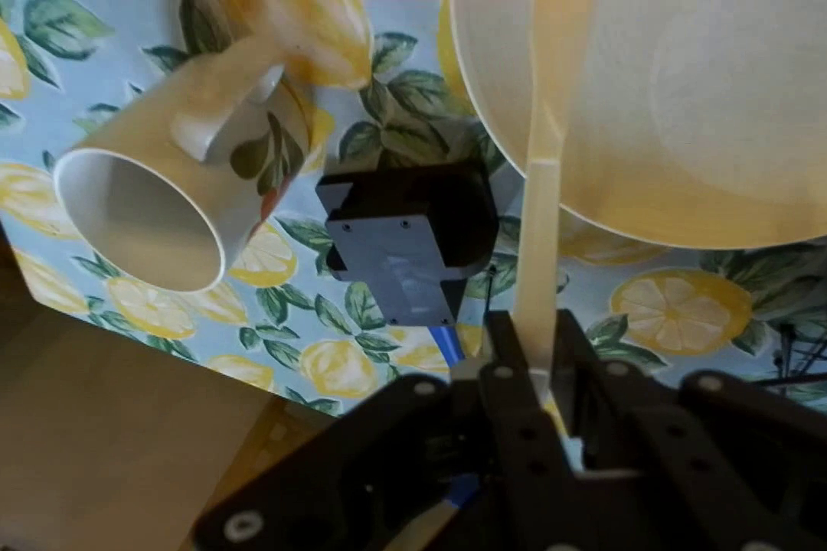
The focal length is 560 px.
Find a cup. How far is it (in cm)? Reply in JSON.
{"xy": [156, 215], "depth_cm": 30.5}
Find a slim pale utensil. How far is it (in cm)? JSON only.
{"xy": [537, 268], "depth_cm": 16.0}
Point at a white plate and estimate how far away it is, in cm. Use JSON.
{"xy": [742, 144], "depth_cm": 24.2}
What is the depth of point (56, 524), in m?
1.082
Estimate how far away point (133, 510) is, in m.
1.127
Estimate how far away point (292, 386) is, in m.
0.521
